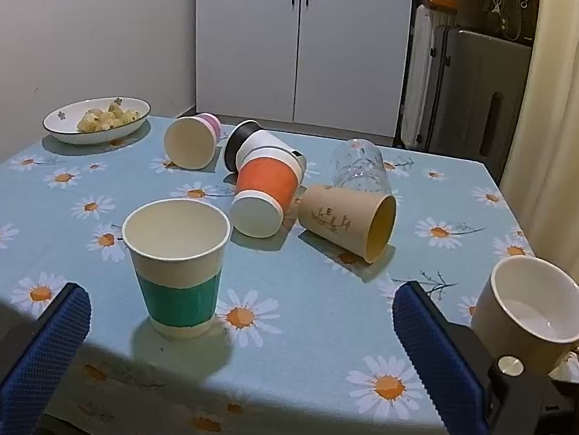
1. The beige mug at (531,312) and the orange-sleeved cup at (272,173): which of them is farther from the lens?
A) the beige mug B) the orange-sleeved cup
B
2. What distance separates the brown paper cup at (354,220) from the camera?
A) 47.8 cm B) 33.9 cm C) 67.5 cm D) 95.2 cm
B
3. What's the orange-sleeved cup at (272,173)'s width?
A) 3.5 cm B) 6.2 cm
B
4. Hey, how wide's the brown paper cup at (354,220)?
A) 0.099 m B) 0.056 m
B
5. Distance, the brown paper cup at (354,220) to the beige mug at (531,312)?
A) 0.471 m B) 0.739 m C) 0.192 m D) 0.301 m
C
